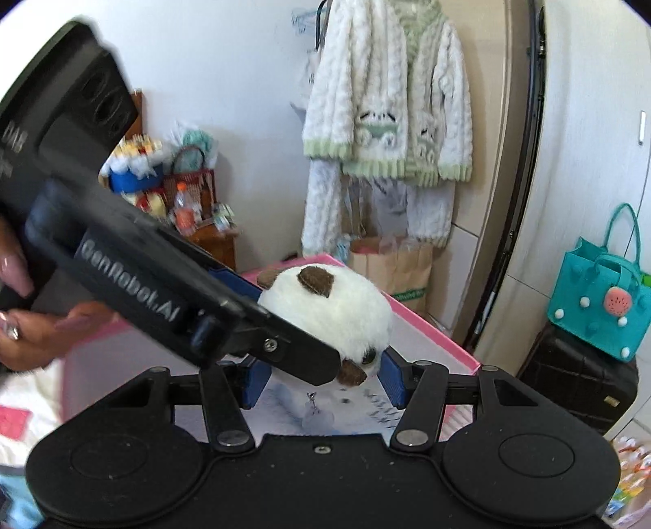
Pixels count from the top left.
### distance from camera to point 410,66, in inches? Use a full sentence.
The camera is separated from point 410,66 by 28.1 inches.

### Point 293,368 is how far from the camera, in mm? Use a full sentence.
Point 293,368 lies at roughly 115 millimetres from the camera.

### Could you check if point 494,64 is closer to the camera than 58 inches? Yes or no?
Yes

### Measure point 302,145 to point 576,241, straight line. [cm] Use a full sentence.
As the crow flies, point 302,145 to point 576,241 is 122.6 centimetres.

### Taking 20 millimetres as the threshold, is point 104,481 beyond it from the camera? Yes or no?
Yes

